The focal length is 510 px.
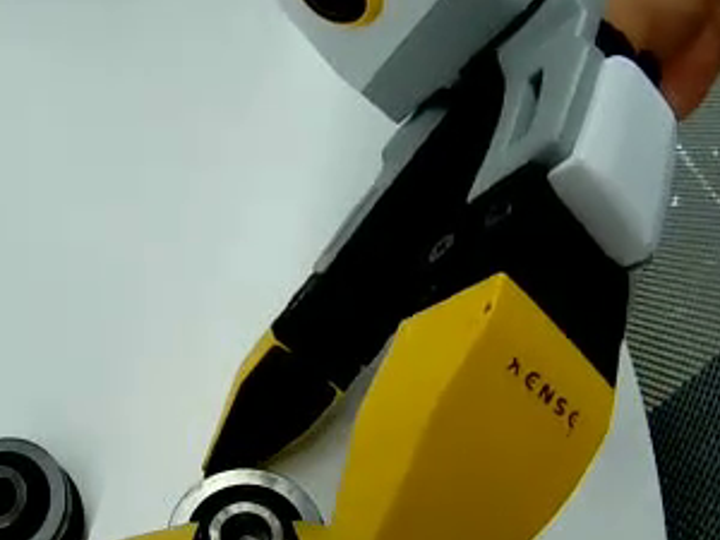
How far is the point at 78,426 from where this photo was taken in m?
0.145

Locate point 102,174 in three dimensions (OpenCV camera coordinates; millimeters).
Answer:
(-135, -54, 243)

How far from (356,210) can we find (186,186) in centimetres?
12.2

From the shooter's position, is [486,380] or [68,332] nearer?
[486,380]

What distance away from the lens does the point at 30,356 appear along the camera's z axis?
0.159 meters

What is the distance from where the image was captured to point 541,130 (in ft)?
0.238

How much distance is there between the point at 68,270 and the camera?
0.631ft

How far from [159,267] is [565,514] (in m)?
0.188

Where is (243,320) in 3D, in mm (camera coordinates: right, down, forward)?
(-44, 19, 190)

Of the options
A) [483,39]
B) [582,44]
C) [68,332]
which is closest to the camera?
[582,44]

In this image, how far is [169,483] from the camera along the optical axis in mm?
139

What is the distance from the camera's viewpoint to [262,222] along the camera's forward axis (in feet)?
0.765

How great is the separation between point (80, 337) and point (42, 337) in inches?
0.64

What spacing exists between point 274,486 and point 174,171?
183 mm

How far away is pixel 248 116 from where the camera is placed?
0.305m

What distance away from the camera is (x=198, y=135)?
0.922ft

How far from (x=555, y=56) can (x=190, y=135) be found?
242mm

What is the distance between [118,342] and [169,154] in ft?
0.430

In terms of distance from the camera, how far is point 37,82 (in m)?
0.321

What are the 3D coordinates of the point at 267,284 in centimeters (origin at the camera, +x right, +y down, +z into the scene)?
(-3.8, 0.6, 20.6)

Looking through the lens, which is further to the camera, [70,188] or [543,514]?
[70,188]

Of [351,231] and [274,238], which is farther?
[274,238]

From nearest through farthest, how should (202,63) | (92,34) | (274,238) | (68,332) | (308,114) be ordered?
1. (68,332)
2. (274,238)
3. (308,114)
4. (202,63)
5. (92,34)
